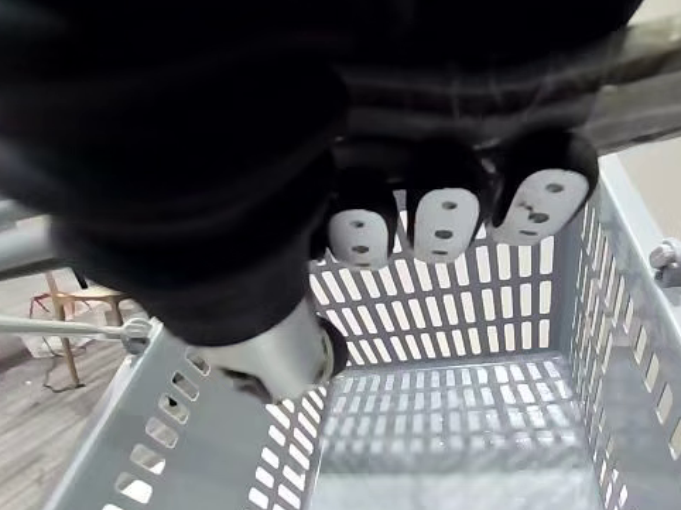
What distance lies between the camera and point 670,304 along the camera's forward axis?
0.416 feet

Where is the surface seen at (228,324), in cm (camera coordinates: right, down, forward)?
(-1.9, 1.2, 7.3)

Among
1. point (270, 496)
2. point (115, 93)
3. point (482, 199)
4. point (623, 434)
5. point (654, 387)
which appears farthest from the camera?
point (270, 496)

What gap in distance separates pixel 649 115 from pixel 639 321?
11.4cm

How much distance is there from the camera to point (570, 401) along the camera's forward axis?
319mm

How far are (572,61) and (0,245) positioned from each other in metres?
0.114

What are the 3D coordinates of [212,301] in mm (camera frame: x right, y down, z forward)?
(-20, 7, 67)

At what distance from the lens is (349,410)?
14.54 inches

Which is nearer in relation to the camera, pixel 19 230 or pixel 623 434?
pixel 19 230

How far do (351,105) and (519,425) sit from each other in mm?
327

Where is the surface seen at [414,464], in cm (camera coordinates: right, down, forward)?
(5.8, 16.2, 32.2)

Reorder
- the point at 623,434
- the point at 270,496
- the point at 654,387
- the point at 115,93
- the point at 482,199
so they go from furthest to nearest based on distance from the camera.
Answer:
1. the point at 270,496
2. the point at 623,434
3. the point at 654,387
4. the point at 482,199
5. the point at 115,93

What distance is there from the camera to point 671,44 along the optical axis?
0.197 ft

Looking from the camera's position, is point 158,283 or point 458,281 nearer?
point 158,283

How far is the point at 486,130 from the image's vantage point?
0.071 metres

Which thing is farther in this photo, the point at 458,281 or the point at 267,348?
the point at 458,281

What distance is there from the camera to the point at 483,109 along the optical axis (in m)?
0.068

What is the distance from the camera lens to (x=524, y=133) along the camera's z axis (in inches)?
2.78

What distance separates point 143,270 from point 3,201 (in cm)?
4.2

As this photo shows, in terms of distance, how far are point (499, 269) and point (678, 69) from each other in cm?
25.7

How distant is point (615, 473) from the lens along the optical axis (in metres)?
0.233

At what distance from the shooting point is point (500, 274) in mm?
309

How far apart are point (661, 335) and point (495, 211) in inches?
3.51
